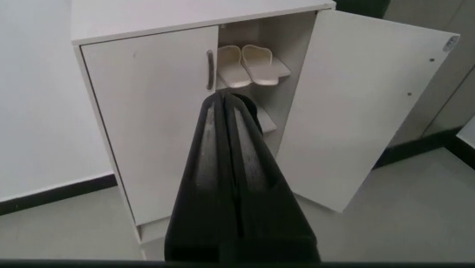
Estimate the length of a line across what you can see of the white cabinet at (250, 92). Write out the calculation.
Actual span ~ 67.9 cm
Edge pixels: (98, 117), (442, 61)
Span in the image = sqrt((442 - 98)**2 + (117 - 61)**2) = 349 px
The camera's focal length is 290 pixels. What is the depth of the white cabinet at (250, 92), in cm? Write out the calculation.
Distance = focal length * actual span / span in the image = 290 * 67.9 / 349 = 56.4 cm
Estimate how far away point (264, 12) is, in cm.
52.5
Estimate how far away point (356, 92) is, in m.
0.654
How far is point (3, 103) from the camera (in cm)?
77.2
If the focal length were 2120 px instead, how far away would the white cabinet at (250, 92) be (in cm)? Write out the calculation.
Distance = focal length * actual span / span in the image = 2120 * 67.9 / 349 = 412.5 cm
